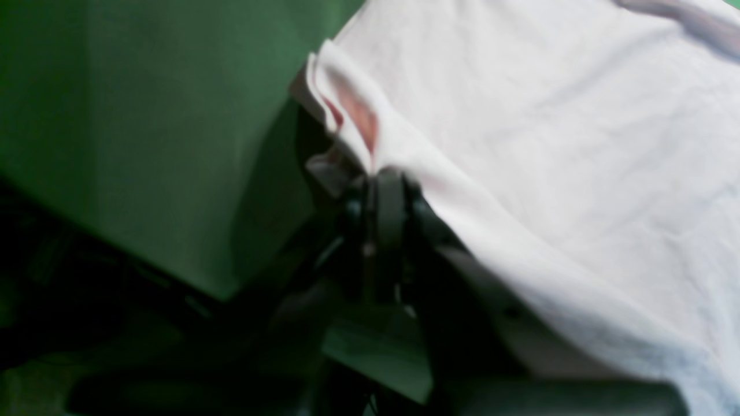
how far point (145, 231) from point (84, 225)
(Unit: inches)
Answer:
Around 1.2 in.
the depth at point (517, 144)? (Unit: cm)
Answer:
23.0 cm or so.
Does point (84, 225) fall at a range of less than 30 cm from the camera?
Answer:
Yes.
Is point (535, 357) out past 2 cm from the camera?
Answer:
Yes.
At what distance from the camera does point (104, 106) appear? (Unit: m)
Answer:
Close to 0.179 m.
